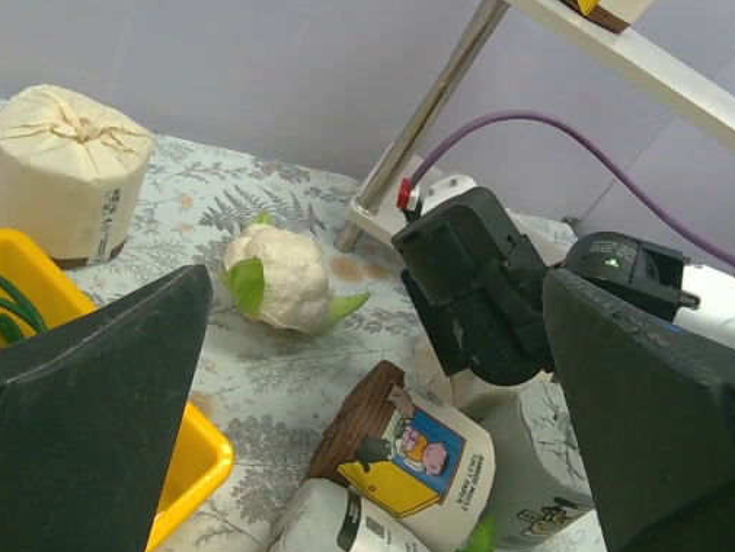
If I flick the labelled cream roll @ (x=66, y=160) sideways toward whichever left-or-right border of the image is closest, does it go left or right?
left

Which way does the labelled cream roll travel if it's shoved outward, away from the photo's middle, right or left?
left

